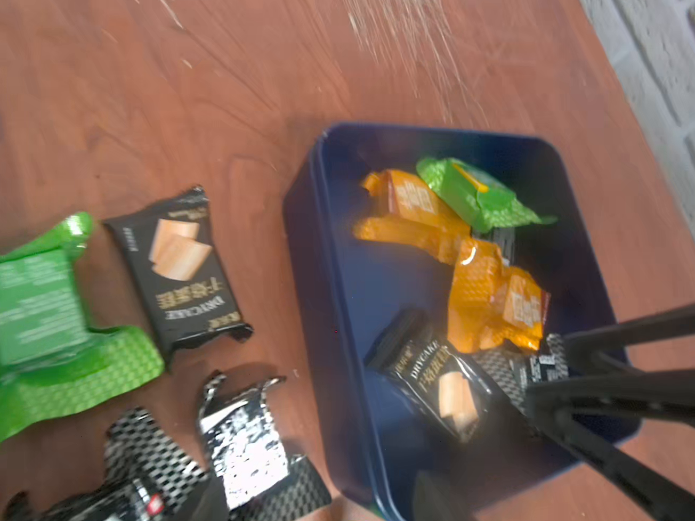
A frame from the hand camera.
Question: What's the distance between the gripper's fingertips and the green packet at (482, 200)?
Options: 0.325 m | 0.192 m
Answer: 0.192 m

Question: Estimate how much forward motion is left before the fingertips come level with the black packet at (183, 286).
Options: 0.024 m | 0.096 m | 0.048 m
Answer: 0.096 m

Question: How far should the fingers shift up or down, in the wrist frame, to be in line with the black packet at (183, 286)?
Answer: Up 0.007 m.

Question: Which way is the black packet at (183, 286) from the gripper, left or right?
Options: left | right
Answer: left

